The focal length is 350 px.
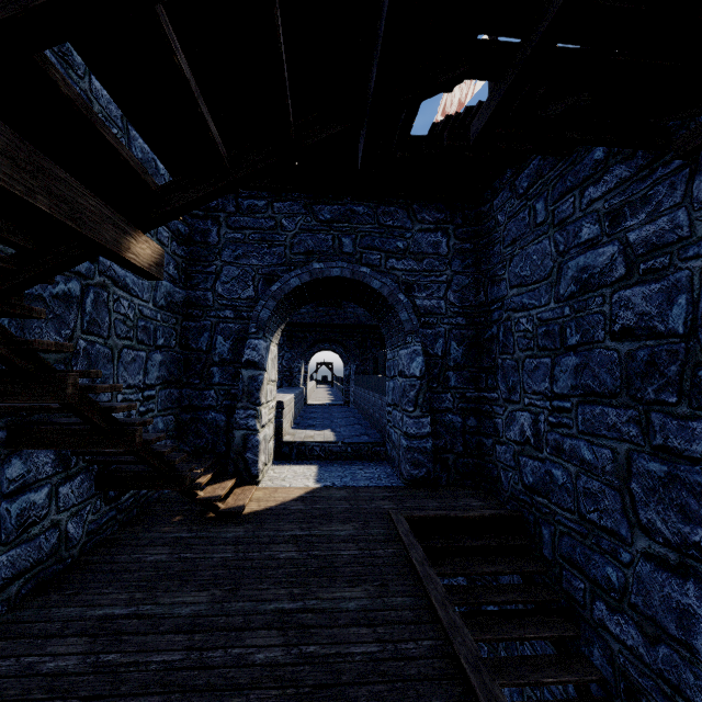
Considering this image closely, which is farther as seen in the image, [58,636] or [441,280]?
[441,280]

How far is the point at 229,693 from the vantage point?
2355 mm

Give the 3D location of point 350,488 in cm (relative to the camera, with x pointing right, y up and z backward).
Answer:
(-1, -261, -666)

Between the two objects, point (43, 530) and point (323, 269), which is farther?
point (323, 269)

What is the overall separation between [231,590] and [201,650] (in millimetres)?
762

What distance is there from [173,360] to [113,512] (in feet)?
8.66

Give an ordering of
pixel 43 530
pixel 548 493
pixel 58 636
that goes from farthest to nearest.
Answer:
pixel 548 493 → pixel 43 530 → pixel 58 636

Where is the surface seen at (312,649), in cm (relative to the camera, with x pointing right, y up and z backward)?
(-30, -234, -274)

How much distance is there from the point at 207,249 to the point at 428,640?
6.90 metres

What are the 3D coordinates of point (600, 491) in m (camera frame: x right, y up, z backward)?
(2.90, -1.64, -4.08)

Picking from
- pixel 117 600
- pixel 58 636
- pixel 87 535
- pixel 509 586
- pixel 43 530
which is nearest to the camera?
pixel 58 636

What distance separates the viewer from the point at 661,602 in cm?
332

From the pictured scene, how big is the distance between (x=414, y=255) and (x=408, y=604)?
596cm

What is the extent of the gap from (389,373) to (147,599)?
626 cm

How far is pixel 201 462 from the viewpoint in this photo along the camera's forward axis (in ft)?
19.7

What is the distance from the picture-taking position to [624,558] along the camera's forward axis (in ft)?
12.3

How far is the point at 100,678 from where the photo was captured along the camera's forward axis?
8.05 feet

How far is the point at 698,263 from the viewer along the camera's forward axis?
3.07m

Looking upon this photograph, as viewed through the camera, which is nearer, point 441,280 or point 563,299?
point 563,299

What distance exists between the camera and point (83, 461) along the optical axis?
4.10 meters

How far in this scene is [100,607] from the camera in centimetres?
320

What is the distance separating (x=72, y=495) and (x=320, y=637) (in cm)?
314

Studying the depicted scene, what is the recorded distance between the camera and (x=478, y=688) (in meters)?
2.36
